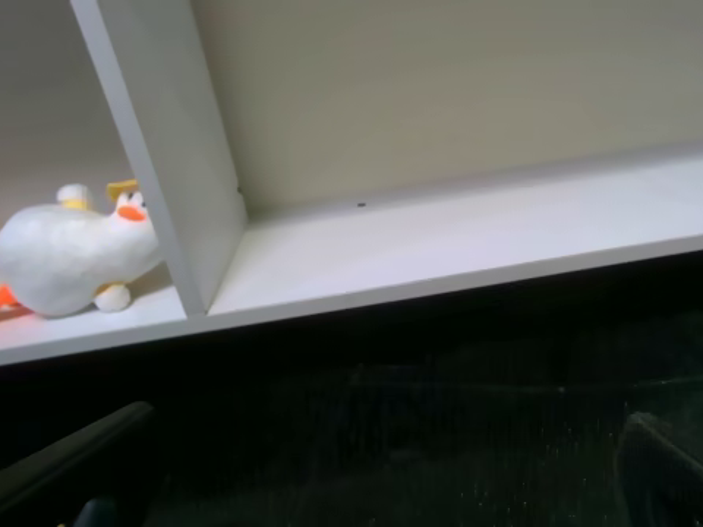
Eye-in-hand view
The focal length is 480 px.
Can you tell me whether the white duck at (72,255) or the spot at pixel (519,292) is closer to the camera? the white duck at (72,255)
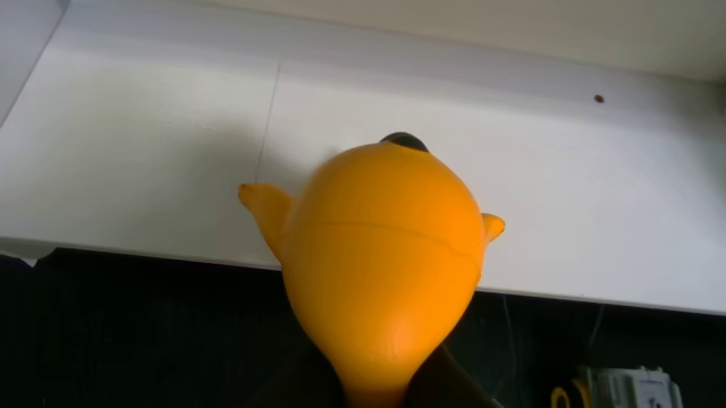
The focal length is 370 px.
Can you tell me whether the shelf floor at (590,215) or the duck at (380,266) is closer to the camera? the duck
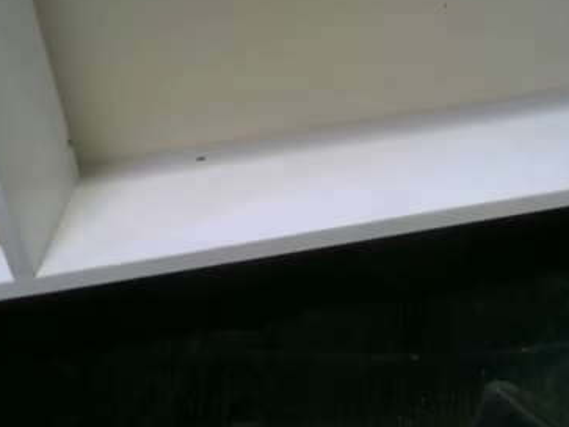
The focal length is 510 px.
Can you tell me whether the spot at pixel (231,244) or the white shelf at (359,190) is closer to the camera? the spot at pixel (231,244)
